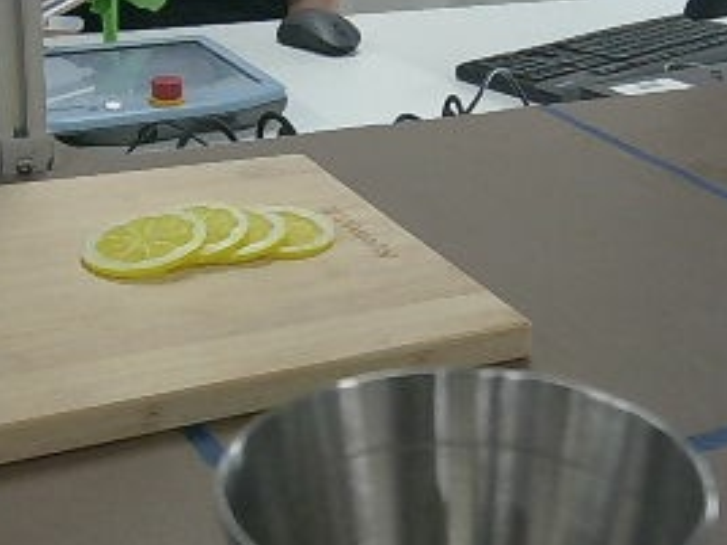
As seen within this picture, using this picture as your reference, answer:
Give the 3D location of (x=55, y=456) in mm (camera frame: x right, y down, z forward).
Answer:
(-113, 68, 463)

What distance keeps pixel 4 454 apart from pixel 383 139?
42.5 cm

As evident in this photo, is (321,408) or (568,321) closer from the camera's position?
(321,408)

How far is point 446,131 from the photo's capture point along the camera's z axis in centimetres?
84.9

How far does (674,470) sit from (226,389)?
14.34 inches

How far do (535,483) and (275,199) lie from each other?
1.717 feet

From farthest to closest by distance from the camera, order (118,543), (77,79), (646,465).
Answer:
(77,79) > (118,543) > (646,465)

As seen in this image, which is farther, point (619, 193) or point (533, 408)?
point (619, 193)

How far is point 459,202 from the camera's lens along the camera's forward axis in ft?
2.389

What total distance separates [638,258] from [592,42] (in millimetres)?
845

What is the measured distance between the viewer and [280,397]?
501mm

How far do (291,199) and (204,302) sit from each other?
13.4 centimetres

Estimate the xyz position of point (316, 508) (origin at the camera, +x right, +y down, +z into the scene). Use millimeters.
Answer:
(-6, 27, 147)

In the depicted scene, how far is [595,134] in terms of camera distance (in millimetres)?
863

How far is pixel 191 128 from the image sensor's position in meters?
1.101

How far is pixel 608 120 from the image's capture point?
35.39 inches

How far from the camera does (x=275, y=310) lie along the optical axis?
0.544 meters

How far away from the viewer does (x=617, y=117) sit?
2.951 ft

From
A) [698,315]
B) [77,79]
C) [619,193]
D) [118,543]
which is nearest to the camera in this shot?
[118,543]

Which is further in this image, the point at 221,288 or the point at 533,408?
the point at 221,288

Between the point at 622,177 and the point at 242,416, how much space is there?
1.224 feet

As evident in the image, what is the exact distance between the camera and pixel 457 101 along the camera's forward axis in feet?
4.118

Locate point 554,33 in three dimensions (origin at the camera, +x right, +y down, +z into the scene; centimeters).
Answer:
(23.5, -29.4, 154.9)
